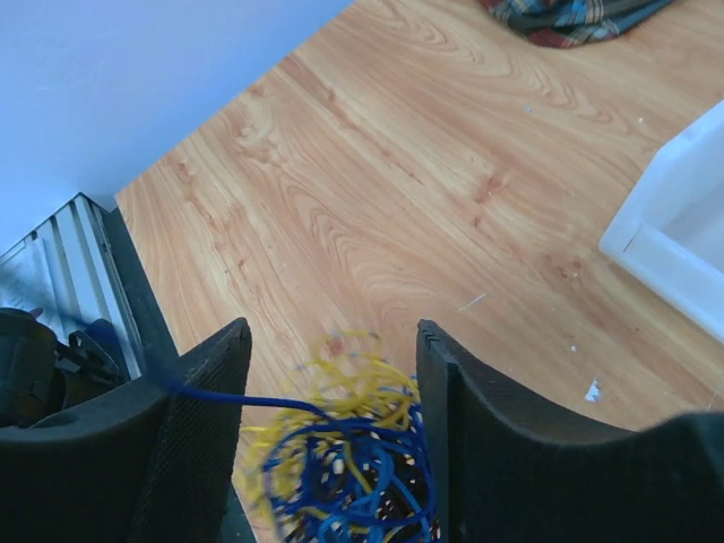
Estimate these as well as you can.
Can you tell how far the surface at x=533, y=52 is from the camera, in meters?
0.426 meters
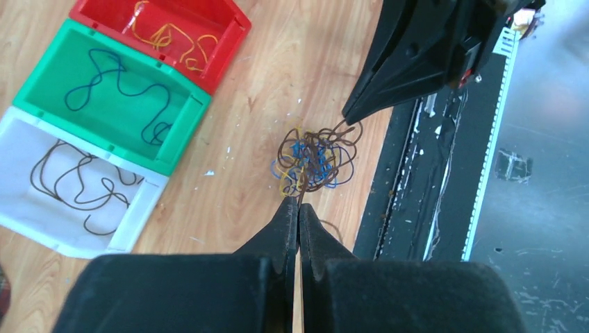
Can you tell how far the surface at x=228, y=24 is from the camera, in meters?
0.432 meters
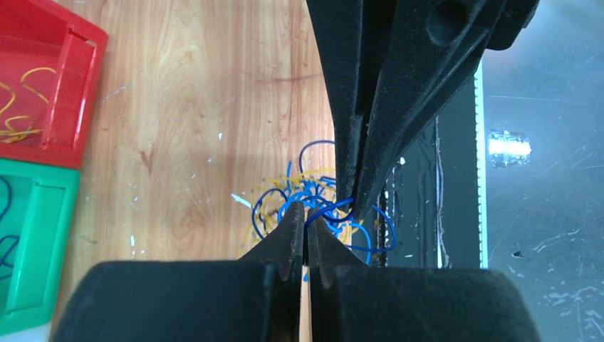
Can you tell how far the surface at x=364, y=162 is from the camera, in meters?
0.102 meters
